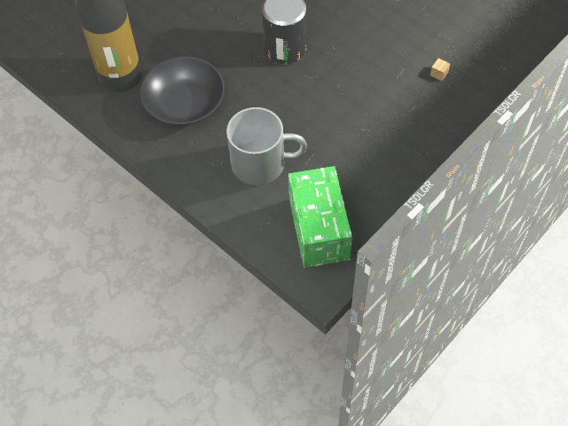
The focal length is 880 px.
**I'd like the distance from the camera to the can located at (284, 30). Answer in feet. Return JSON.**
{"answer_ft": 5}

**Give the 3D distance separating the bowl located at (182, 90) and the point at (124, 183). Answer in feet. Return JSON.**
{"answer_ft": 2}

**In terms of distance to the camera, which is greater: the mug located at (259, 138) or the point at (337, 329)? Return JSON.**
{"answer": "point at (337, 329)"}

